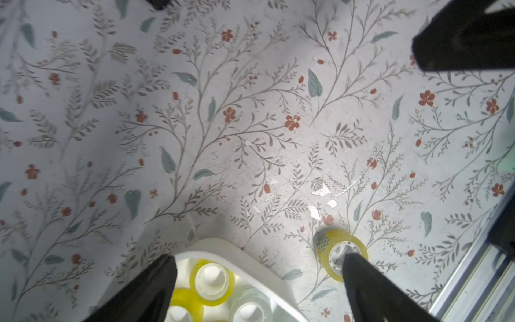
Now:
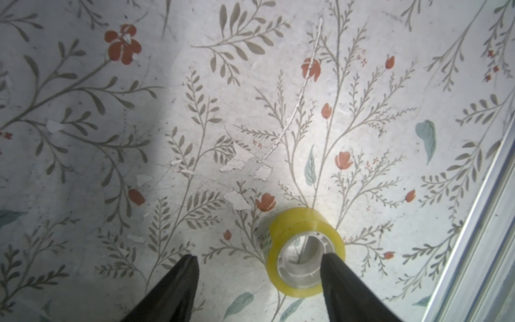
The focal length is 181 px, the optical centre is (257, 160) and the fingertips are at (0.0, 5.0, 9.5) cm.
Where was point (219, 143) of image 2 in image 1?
[316, 179]
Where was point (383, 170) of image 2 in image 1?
[397, 230]
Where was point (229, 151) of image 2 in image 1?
[319, 185]
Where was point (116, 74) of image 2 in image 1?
[283, 132]
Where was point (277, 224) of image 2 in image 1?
[332, 233]
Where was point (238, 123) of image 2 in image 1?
[328, 174]
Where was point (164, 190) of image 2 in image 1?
[281, 191]
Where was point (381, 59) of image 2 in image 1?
[408, 172]
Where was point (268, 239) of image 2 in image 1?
[325, 239]
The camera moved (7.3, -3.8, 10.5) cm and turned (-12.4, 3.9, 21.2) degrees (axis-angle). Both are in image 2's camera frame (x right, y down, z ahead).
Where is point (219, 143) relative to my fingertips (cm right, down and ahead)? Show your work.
Match in image 1: (316, 179)
Lens distortion: small
Without the rotation = (316, 179) rotated by (12.4, -3.9, -21.2) degrees = (299, 120)
Parallax in x = 299 − 219 = 80 px
Pixels from centre = 299 − 257 = 42 px
Depth = (focal length × move right − pixels from centre × move ahead) ÷ parallax = (181 × 7.3 − 42 × 10.5) ÷ 80 = (1321.3 − 441) ÷ 80 = 880.3 ÷ 80 = 11.0 cm
Right of the camera = (x − centre x) × depth ÷ focal length = (219 − 257) × 11.0 ÷ 181 = -2.3 cm
Down from the camera = (y − centre y) × depth ÷ focal length = (143 − 160) × 11.0 ÷ 181 = -1.0 cm
Offset = (right, down, depth) − fingertips = (-2.3, -1.0, 11.0) − (0.0, 5.0, 9.5) = (-2.3, -6.0, 1.5) cm
Between the fingers? no
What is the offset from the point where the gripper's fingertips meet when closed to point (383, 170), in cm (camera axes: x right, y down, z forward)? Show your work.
Match in image 1: (397, 230)
Lens distortion: small, but non-square pixels can throw off triangulation
Depth ≈ 12.1 cm
Right of the camera = (x − centre x) × depth ÷ focal length = (383 − 257) × 12.1 ÷ 181 = 8.4 cm
Down from the camera = (y − centre y) × depth ÷ focal length = (170 − 160) × 12.1 ÷ 181 = 0.7 cm
Offset = (right, down, depth) − fingertips = (8.4, 0.7, 12.1) − (0.0, 5.0, 9.5) = (8.4, -4.3, 2.6) cm
Between the fingers? no
